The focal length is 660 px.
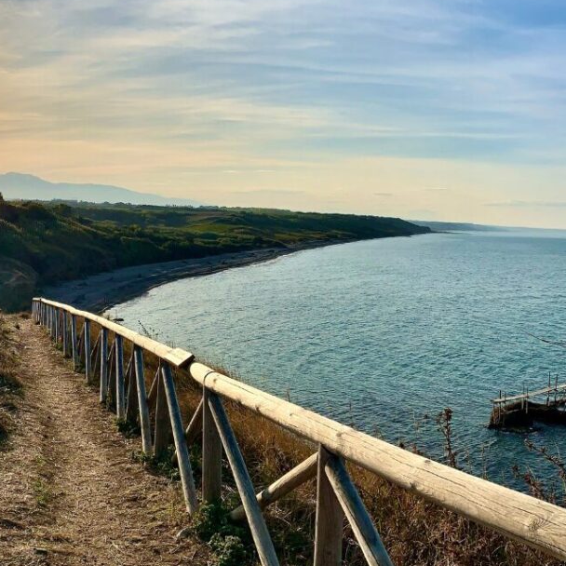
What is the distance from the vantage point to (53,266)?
197 ft

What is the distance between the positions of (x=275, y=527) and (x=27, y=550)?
2.34 metres

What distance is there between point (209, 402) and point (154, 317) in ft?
134

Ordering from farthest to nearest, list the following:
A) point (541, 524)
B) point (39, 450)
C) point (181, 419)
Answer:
point (39, 450) → point (181, 419) → point (541, 524)

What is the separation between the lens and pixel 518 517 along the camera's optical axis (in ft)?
10.4

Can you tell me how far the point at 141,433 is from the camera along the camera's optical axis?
10325 mm

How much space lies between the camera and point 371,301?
63.9 m

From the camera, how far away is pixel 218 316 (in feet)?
162

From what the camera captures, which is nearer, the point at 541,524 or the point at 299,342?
the point at 541,524

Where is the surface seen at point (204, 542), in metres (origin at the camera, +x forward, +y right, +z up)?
(6.48, -0.77, -2.54)

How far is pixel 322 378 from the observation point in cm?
3244

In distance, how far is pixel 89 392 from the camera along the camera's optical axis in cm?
1400

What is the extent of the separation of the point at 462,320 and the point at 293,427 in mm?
52619

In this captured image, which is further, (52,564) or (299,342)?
(299,342)

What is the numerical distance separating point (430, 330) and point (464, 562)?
45035 mm

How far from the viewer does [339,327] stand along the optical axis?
48.1 meters

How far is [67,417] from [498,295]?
238 feet

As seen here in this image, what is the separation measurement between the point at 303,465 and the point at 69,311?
16377 mm

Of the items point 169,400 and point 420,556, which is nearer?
point 420,556

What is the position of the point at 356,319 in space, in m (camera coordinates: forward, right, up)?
(52.24, 5.71, -2.92)

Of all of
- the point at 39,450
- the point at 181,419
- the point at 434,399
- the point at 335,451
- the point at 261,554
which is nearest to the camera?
the point at 335,451

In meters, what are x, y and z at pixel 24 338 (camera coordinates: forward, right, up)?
(22.72, -8.99, -1.94)

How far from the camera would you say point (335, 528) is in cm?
457
